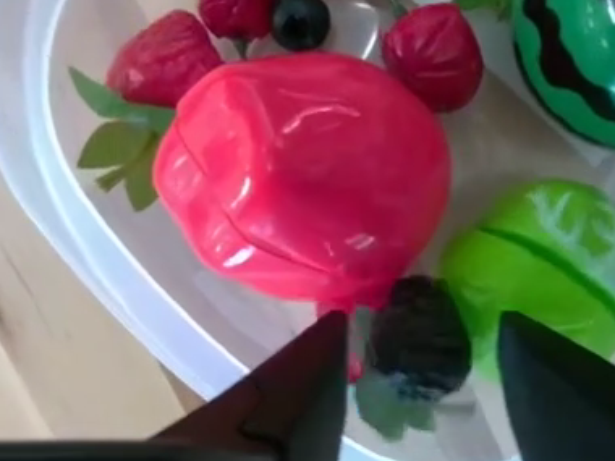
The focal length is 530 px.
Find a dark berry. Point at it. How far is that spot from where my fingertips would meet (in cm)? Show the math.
Where the fingertips would meet: pixel (434, 341), depth ≈ 11.0 cm
Dark berry: pixel (301, 23), depth ≈ 13.2 cm
Forward = object depth − fingertip depth = 13.2 − 11.0 = 2.2 cm
Right of the fingertips ≈ -3.1 cm
Down from the fingertips ≈ -7.6 cm
Straight-line distance = √(forward² + right² + down²) = √(2.2² + (-3.1)² + (-7.6)²) = 8.5 cm
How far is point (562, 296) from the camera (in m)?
0.11
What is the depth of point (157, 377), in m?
0.17
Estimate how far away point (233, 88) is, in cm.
9.7
